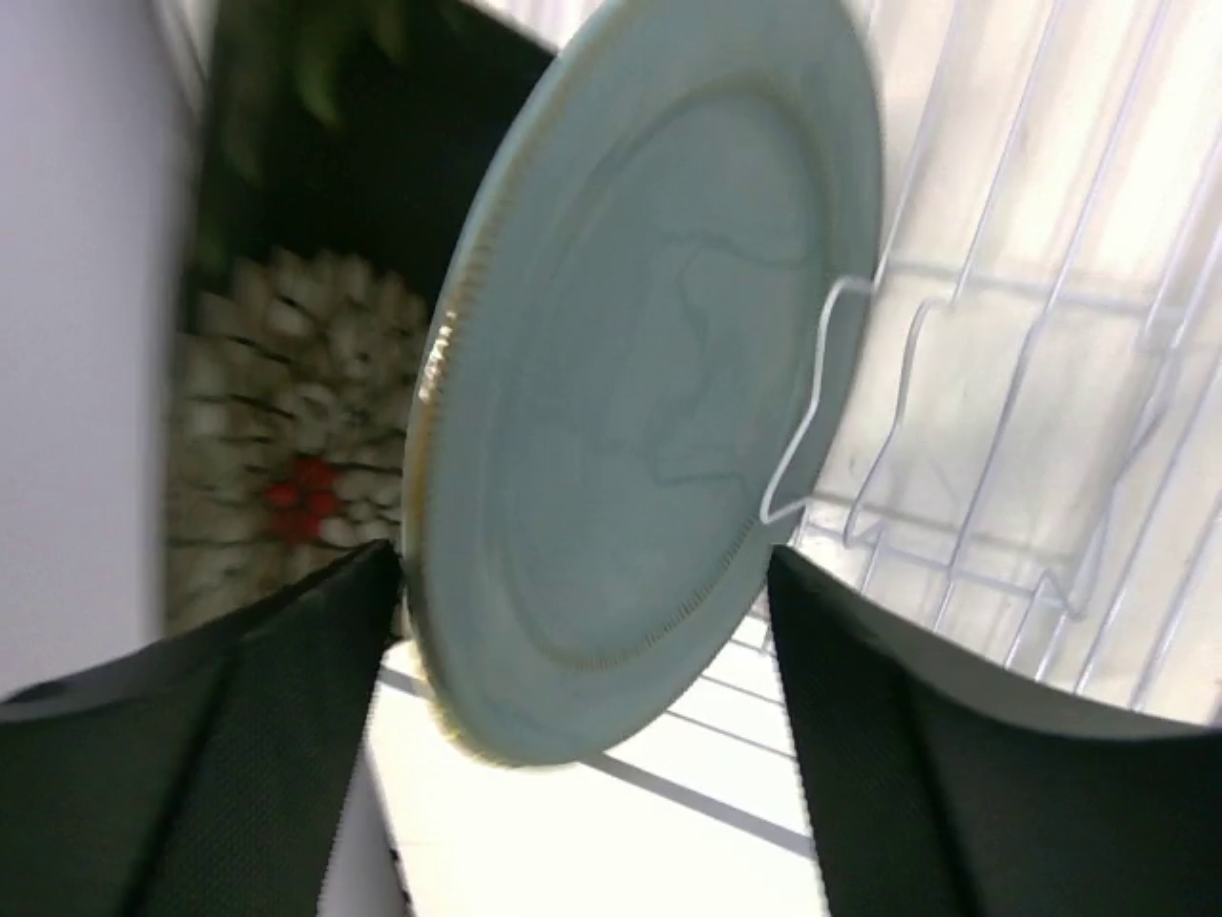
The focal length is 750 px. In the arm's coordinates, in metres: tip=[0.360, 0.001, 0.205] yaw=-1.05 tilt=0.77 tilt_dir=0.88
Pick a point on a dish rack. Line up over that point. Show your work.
Dish rack: pixel (1020, 491)
Going straight down, the gripper lands at: (679, 478)
Gap right in the picture ≈ 0.113 m
Gap up in the picture ≈ -0.019 m
Picture right, in the arm's axes = (cos(yaw), sin(yaw)) = (cos(-1.05), sin(-1.05)) = (0.498, -0.867)
Picture up, in the arm's axes = (-sin(yaw), cos(yaw)) = (0.867, 0.498)
Move = gap right × picture right + gap up × picture up = 0.113 × (0.498, -0.867) + (-0.019) × (0.867, 0.498) = (0.040, -0.107) m
Target = tip + move = (0.360, 0.001) + (0.040, -0.107) = (0.400, -0.106) m
Distance to move = √(0.040² + (-0.107)²) = 0.114 m
Already lined up (within 0.02 m)? 0.114 ≥ 0.02, so no
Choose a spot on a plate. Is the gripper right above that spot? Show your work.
Plate: pixel (680, 191)
Going straight down, the gripper lands at: (679, 478)
Gap right in the picture ≈ 0.007 m
Gap up in the picture ≈ 0.075 m
Picture right, in the arm's axes = (cos(yaw), sin(yaw)) = (cos(-1.05), sin(-1.05)) = (0.498, -0.867)
Picture up, in the arm's axes = (-sin(yaw), cos(yaw)) = (0.867, 0.498)
Move = gap right × picture right + gap up × picture up = 0.007 × (0.498, -0.867) + 0.075 × (0.867, 0.498) = (0.069, 0.031) m
Target = tip + move = (0.360, 0.001) + (0.069, 0.031) = (0.429, 0.032) m
Distance to move = √(0.069² + 0.031²) = 0.076 m
Lined up (within 0.02 m)? 0.076 ≥ 0.02, so no
